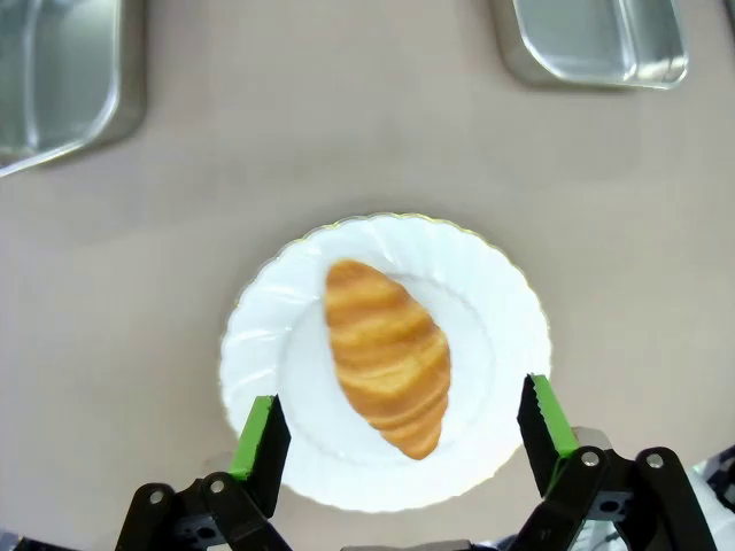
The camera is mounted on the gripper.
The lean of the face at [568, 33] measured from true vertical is 89°.
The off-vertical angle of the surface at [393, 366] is 72°.
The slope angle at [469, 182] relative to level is 0°.
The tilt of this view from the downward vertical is 13°.
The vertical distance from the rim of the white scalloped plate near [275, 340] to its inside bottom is 0.4 in.
